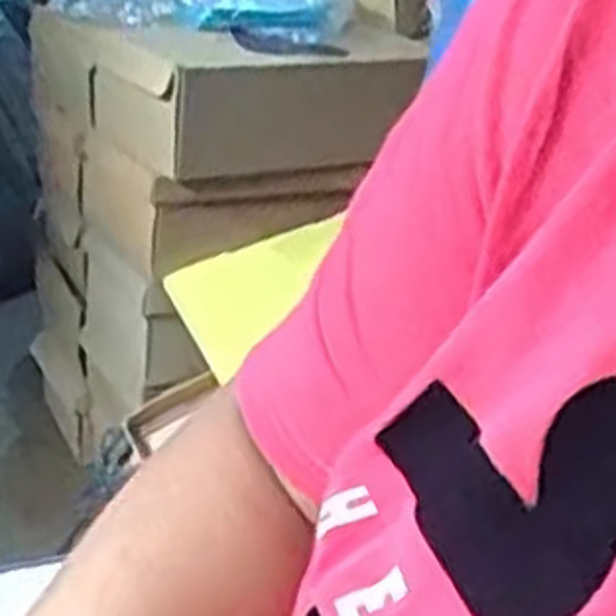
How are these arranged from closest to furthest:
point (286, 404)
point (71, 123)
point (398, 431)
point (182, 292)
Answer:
point (398, 431), point (286, 404), point (182, 292), point (71, 123)

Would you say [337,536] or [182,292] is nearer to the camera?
[337,536]

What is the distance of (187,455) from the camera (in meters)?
0.362

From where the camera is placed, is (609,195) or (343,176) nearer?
(609,195)

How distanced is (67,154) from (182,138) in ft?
0.823

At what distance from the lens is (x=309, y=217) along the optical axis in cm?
111.6

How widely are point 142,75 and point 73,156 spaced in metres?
0.217

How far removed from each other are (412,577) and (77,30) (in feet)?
3.369

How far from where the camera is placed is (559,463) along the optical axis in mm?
198

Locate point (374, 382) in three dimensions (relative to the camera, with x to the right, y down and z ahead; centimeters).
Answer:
(1.7, 1.9, 30.0)

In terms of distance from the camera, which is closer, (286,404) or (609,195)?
(609,195)

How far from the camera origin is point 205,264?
1070 mm

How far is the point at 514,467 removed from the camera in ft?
0.671

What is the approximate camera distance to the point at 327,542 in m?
0.221

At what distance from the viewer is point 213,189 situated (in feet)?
3.481

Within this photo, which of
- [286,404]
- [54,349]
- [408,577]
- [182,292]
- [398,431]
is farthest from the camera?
[54,349]

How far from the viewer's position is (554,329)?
21.7 centimetres

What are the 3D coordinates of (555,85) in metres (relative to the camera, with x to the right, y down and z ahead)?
(0.048, -0.043, 0.227)

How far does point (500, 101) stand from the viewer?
243mm

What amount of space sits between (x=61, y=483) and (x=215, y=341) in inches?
12.66

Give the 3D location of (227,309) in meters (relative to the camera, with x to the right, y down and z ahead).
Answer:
(-0.075, 0.002, 1.093)

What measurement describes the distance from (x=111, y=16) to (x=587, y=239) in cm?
104.6

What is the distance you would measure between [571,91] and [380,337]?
0.094 meters
